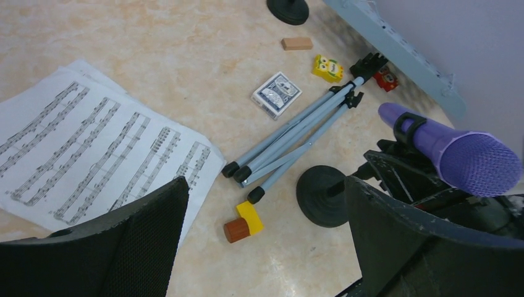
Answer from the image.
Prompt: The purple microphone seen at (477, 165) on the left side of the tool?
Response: No

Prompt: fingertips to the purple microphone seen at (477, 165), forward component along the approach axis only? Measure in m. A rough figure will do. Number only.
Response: 0.04

